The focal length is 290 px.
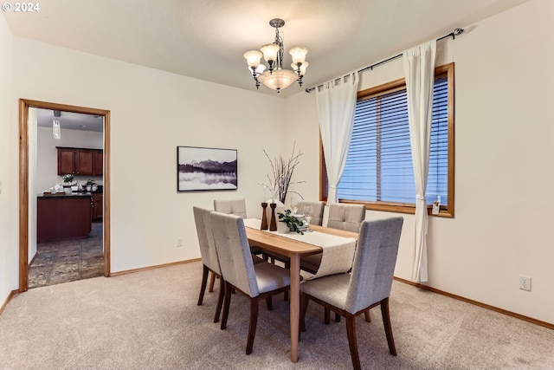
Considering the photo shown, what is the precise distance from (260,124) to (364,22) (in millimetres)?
2500

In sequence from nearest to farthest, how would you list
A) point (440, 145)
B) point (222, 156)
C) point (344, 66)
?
point (440, 145) → point (344, 66) → point (222, 156)

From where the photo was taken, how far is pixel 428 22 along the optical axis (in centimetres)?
269

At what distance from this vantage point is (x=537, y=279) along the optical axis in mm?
2395

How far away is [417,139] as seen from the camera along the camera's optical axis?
309cm

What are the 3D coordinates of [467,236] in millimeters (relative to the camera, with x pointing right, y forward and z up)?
(1855, 2811, -499)

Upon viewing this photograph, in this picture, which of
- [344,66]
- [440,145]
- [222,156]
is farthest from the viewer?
[222,156]

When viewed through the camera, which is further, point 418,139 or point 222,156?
point 222,156

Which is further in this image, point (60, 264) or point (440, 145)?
point (60, 264)

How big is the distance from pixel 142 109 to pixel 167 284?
221 cm

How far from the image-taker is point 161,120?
153 inches

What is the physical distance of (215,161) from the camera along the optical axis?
4371 mm

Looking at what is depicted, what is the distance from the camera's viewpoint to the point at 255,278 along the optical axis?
1.98 meters

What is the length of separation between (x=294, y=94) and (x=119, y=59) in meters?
2.61

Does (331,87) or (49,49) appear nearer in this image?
(49,49)

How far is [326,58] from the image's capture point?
3.46 meters

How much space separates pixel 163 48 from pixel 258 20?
1242mm

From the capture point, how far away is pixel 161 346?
6.75 ft

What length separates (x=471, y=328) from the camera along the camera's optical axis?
2.29m

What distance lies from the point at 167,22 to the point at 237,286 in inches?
95.1

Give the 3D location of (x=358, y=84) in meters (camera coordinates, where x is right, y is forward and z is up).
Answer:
(1.09, 3.83, 1.34)

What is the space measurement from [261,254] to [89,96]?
2.75m

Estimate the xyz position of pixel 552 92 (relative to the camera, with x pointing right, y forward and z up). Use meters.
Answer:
(2.21, 2.30, 0.74)
